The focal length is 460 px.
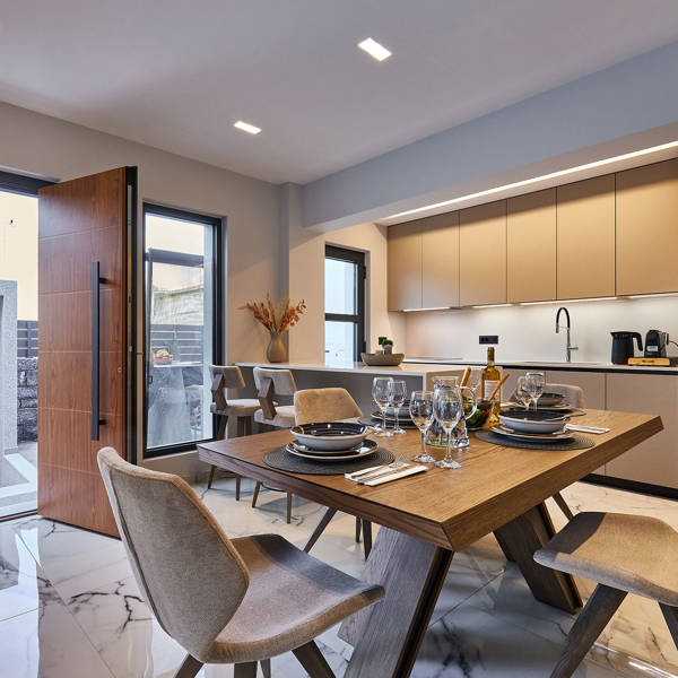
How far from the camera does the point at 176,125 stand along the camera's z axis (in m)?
3.12

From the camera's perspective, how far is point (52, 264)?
9.57 ft

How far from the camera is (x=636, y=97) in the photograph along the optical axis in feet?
7.93

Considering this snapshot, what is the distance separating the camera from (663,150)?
3277 millimetres

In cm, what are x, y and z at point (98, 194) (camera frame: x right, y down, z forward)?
(-140, -84, 270)

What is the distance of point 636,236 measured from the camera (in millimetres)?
3498

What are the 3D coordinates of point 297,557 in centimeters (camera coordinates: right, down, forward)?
(-11, 61, 129)

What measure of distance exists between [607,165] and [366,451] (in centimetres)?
343

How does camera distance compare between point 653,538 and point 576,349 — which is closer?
point 653,538

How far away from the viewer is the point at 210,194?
377cm

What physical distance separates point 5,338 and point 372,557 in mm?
3276

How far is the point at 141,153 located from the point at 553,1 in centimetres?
274

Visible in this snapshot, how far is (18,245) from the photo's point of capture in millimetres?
3395

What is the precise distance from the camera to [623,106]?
2.46 metres

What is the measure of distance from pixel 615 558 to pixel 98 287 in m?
2.72

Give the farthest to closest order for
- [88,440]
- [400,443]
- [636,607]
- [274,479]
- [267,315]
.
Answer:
[267,315] > [88,440] > [636,607] > [400,443] > [274,479]

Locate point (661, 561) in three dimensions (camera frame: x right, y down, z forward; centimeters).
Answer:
(83, 57, 120)

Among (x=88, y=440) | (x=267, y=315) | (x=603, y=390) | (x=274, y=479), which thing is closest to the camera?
(x=274, y=479)

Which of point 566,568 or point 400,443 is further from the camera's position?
point 400,443

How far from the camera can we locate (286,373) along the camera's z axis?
281 centimetres

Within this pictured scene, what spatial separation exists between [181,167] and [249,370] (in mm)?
1686

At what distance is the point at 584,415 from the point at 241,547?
145cm

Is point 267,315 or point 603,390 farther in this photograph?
point 267,315
